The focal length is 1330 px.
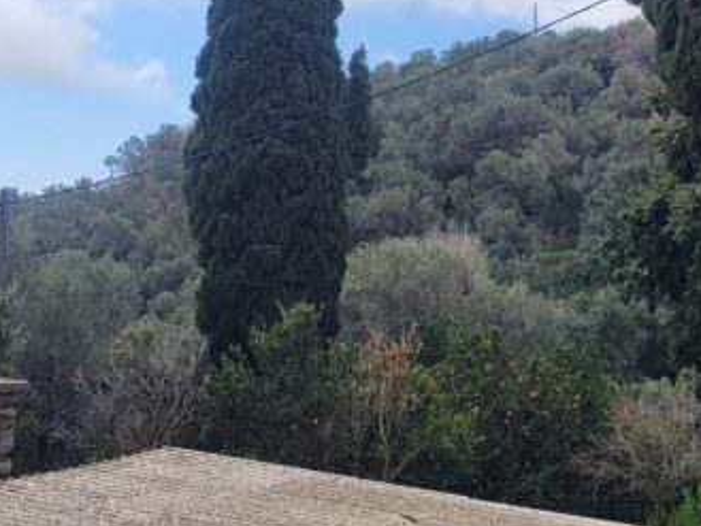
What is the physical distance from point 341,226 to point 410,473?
3522mm

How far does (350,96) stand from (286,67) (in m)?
2.19

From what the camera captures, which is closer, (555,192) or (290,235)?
(290,235)

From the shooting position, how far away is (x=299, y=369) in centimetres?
1456

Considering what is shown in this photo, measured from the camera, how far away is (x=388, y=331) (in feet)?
64.0

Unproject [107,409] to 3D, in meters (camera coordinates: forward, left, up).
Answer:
(14.57, 2.68, -1.61)

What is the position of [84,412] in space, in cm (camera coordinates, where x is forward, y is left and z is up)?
(1504, 304, -169)

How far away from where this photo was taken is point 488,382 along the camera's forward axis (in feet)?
50.1

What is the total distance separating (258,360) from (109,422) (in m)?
1.78

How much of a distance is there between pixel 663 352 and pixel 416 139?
11.9m

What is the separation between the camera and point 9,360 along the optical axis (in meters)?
15.6

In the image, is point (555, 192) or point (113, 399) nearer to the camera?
point (113, 399)

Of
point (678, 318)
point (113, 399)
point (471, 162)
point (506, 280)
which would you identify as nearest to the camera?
point (113, 399)

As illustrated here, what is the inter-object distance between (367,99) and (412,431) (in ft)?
20.5

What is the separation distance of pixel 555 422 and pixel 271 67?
5.55 m

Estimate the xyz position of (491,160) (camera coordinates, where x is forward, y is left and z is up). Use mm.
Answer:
(28617, -2982, 2202)

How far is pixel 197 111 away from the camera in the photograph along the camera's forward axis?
1712 cm

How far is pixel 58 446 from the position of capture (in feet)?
50.1

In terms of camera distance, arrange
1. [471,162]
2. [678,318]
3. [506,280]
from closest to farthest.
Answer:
1. [678,318]
2. [506,280]
3. [471,162]

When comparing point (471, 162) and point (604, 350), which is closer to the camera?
point (604, 350)

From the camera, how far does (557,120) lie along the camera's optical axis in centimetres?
3057

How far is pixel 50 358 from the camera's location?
55.1ft

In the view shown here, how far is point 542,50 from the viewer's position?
1530 inches
